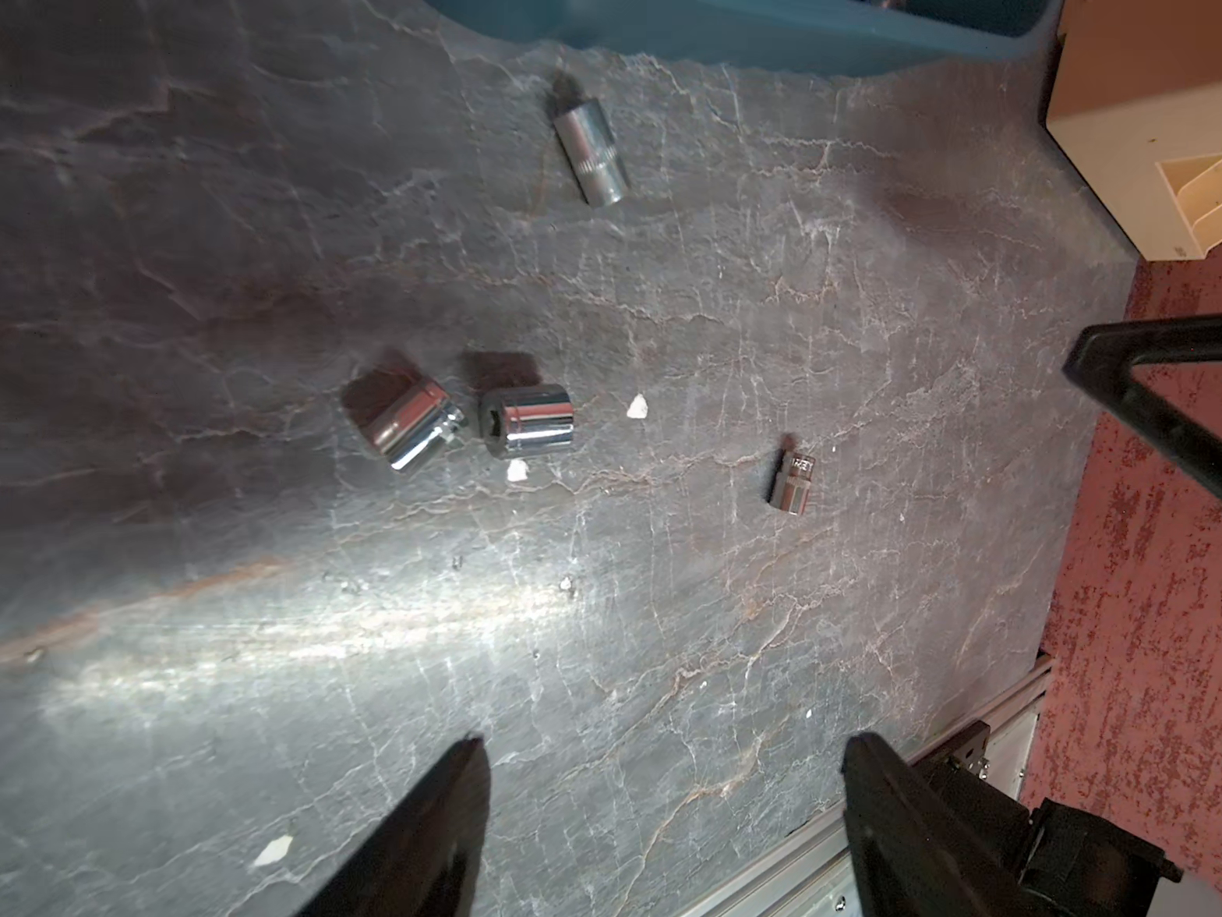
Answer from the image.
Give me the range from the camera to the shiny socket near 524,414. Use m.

About 0.144 m from the camera.

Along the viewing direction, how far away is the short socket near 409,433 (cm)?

Around 13.0 cm.

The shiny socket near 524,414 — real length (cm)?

2.7 cm, roughly.

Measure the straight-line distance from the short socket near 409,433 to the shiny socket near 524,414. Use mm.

approx 29 mm

